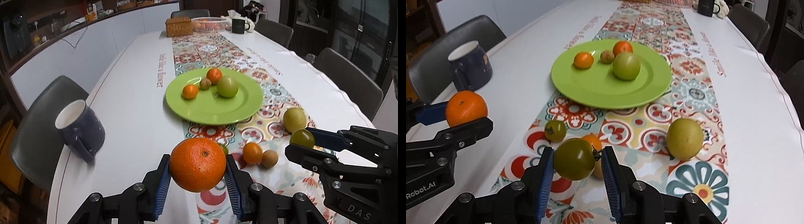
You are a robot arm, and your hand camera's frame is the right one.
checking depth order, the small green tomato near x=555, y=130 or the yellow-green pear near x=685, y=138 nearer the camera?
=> yellow-green pear
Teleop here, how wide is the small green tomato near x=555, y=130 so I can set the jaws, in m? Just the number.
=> 0.029
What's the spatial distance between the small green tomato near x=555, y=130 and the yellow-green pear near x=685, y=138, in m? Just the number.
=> 0.153
